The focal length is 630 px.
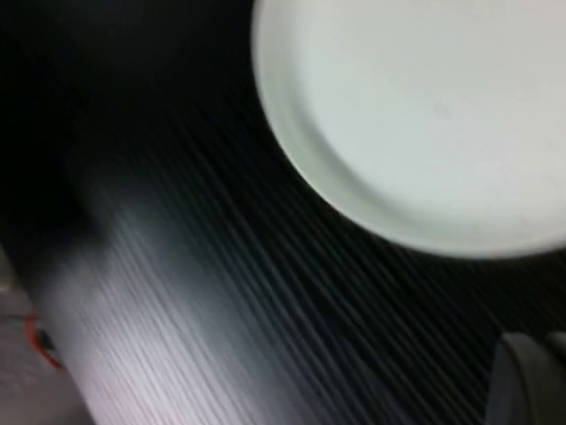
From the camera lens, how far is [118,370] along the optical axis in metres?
0.33

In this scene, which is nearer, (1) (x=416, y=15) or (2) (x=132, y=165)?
(1) (x=416, y=15)

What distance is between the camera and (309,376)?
29.0 centimetres

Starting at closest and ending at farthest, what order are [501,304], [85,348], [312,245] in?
[501,304] → [312,245] → [85,348]

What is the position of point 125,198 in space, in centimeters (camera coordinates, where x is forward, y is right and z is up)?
(34.2, -8.5, 0.8)

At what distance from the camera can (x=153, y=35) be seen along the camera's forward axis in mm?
350

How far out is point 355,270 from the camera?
288 mm

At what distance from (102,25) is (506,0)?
0.717 feet

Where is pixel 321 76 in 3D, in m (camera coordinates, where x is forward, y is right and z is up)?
(0.309, 0.019, 0.066)

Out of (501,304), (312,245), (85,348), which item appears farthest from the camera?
(85,348)

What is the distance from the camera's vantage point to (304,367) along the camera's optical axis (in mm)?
292

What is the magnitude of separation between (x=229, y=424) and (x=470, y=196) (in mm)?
153

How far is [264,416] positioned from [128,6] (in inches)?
9.17

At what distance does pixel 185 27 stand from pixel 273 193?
0.11 metres

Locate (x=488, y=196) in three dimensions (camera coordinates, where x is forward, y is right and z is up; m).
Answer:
(0.271, 0.087, 0.007)

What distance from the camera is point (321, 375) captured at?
288mm

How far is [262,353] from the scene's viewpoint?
0.30 metres

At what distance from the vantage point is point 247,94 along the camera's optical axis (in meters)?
0.32

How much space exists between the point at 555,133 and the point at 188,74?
0.600 feet

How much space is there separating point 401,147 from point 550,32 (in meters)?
0.08

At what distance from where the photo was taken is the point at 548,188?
0.26 metres

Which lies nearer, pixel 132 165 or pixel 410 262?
pixel 410 262

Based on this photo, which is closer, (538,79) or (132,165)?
(538,79)
